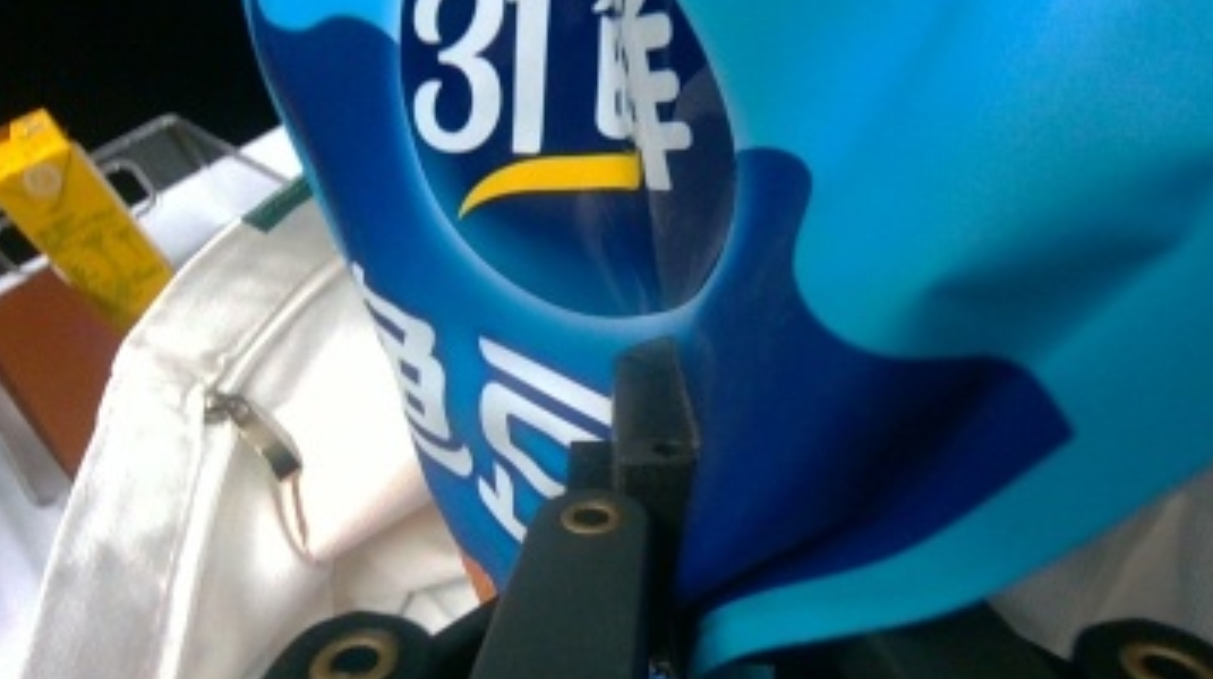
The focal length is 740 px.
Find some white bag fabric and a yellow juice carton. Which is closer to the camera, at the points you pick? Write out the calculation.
White bag fabric: at (215, 555), depth ≈ 19.9 cm
Yellow juice carton: at (39, 178), depth ≈ 34.0 cm
Comparison: 19.9 < 34.0
Closer to the camera: white bag fabric
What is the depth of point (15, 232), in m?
0.409
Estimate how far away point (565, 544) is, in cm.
7.1
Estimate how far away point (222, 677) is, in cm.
19.7
